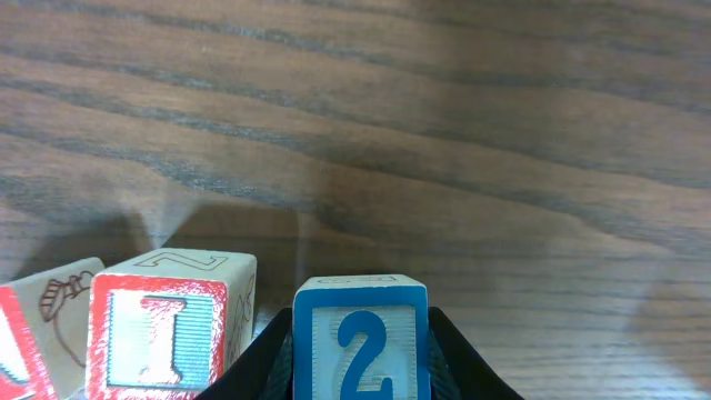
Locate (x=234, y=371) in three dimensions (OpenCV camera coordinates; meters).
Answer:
(-0.021, 0.029, 0.061)

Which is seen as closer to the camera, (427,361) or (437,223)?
(427,361)

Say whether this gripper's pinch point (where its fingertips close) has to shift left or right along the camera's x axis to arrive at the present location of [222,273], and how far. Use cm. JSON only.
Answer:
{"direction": "left", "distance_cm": 3.1}

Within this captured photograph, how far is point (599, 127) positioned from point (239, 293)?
0.120 meters

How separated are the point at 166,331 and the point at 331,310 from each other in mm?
37

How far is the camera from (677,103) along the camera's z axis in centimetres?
11.6

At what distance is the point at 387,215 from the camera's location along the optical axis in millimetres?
112

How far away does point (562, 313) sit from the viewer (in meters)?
0.117

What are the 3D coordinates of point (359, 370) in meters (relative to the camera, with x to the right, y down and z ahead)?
(0.000, 0.038, 0.081)

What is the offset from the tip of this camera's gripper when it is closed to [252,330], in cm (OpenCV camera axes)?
(-3.2, 0.6, 1.6)

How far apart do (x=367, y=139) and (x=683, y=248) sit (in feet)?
0.365

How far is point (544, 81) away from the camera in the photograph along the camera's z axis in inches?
4.44

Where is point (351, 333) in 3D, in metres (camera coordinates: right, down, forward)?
(-0.001, 0.030, 0.081)

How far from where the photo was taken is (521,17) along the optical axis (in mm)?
111

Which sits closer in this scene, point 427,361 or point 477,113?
point 427,361

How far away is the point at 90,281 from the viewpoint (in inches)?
3.88

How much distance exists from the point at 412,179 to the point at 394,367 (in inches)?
2.14

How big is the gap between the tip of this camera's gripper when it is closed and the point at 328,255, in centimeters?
2.5

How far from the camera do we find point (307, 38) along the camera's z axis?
108mm

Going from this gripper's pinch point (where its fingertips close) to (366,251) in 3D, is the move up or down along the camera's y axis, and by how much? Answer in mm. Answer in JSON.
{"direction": "up", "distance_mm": 18}

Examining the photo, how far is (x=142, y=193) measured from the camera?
0.107 metres

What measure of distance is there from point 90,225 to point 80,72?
4.5cm

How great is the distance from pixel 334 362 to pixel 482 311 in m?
0.057

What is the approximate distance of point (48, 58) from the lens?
0.103 meters

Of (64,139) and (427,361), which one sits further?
(64,139)
